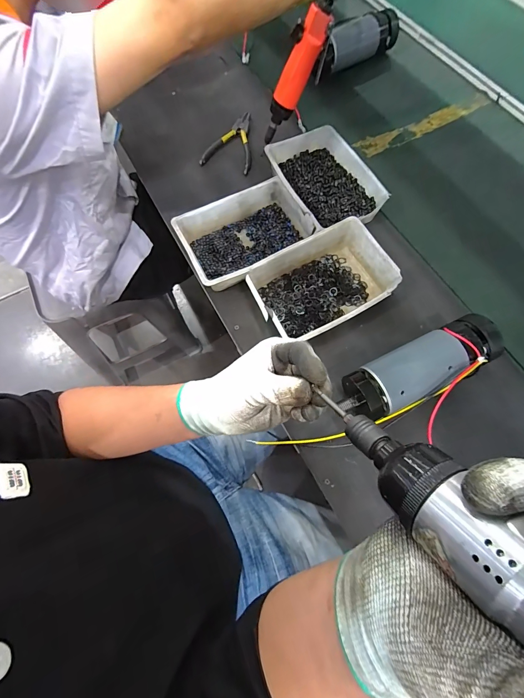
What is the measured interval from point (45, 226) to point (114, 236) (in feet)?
0.37

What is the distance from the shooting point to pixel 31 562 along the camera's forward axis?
0.686ft

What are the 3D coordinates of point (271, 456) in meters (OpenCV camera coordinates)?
(0.035, 0.393, 1.138)

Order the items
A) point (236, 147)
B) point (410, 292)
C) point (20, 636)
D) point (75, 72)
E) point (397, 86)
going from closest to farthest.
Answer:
point (20, 636), point (75, 72), point (410, 292), point (236, 147), point (397, 86)

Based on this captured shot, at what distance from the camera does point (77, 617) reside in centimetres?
21.1

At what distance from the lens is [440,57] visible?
0.74m

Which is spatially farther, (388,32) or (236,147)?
(388,32)

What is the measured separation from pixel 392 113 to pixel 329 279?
0.50 meters

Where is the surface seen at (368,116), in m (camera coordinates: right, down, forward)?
(0.231, -0.506, 0.679)

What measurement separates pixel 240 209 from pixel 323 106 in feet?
1.18

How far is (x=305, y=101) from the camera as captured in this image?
0.68 m

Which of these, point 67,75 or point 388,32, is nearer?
point 67,75

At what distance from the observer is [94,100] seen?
1.195 ft

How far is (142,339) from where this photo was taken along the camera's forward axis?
1.34 metres

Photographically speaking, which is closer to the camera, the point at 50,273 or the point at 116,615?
the point at 116,615

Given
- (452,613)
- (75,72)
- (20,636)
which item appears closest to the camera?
(452,613)

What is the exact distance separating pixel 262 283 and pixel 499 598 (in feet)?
1.47

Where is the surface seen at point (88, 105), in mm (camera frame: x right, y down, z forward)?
(-204, -287, 367)

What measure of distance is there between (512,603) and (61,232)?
74.2 centimetres

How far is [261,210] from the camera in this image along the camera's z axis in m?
0.56

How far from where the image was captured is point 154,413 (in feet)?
1.10

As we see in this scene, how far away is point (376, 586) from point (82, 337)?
950 mm

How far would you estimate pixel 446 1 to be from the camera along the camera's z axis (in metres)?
0.95
